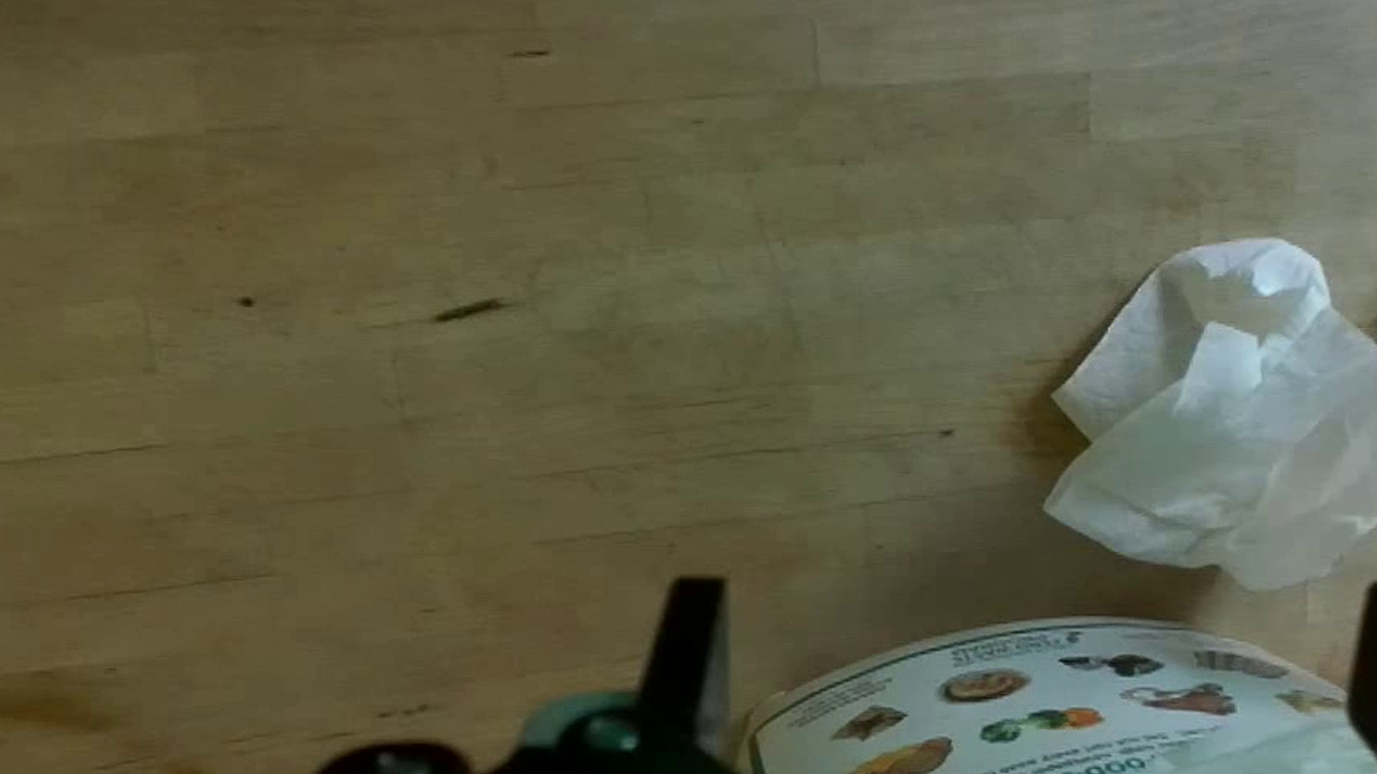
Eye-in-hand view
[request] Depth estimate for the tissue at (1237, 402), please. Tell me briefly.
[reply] From the viewpoint of this photo, the tissue at (1237, 402) is 38 centimetres away.
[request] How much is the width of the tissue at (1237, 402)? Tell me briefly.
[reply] To fit around the tissue at (1237, 402), the fingers should spread 11 centimetres.
